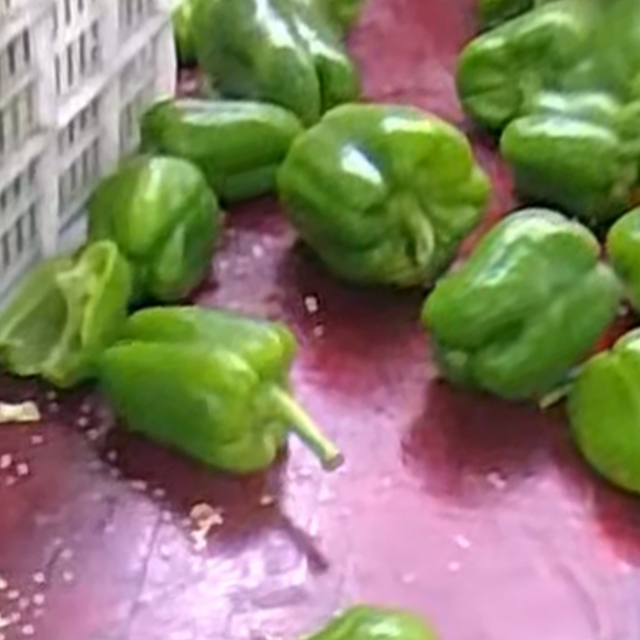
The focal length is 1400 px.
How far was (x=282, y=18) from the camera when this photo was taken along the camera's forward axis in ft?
3.150

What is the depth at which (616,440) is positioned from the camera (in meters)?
0.713

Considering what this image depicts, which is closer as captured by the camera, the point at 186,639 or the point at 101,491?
the point at 186,639

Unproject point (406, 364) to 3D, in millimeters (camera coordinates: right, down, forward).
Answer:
(48, 26, 799)

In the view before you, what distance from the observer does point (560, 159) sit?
0.899m

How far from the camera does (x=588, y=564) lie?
688mm

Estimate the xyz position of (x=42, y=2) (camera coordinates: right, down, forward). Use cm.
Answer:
(-14.4, -16.4, 73.4)

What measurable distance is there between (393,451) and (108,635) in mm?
195

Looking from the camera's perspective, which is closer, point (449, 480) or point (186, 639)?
point (186, 639)

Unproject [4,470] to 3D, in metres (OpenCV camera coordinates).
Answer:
(-0.163, 0.077, 0.708)

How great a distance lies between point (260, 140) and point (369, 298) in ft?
0.404

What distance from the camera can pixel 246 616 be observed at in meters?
0.640

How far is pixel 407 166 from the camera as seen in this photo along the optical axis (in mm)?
807

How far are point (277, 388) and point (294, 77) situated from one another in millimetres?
309

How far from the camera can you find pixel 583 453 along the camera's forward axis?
2.387ft

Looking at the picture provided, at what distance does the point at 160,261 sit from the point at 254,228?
0.347 ft

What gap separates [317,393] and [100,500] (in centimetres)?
14.0

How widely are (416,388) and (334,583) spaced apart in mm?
156

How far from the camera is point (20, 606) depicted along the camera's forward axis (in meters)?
0.634

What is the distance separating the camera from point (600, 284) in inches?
29.83
